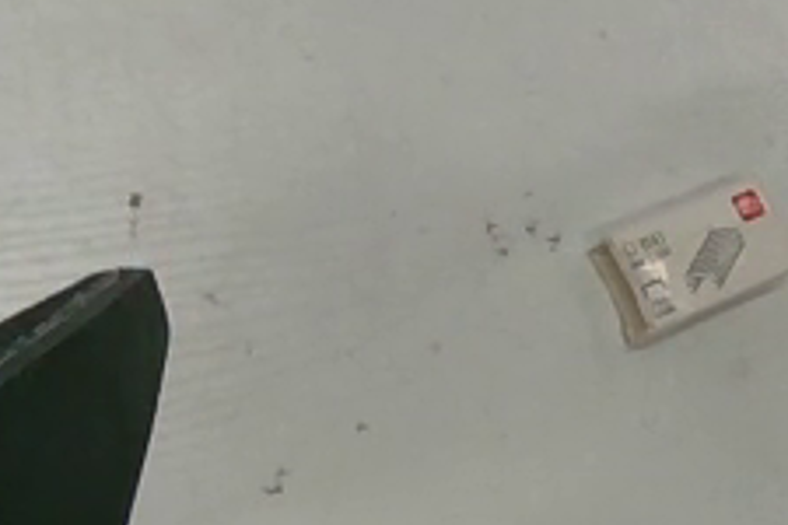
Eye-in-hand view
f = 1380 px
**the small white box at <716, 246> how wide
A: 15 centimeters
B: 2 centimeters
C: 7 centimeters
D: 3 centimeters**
D: 3 centimeters

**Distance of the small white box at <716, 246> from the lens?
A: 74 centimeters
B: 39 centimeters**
B: 39 centimeters

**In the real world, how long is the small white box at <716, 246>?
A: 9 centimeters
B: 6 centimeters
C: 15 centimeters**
B: 6 centimeters

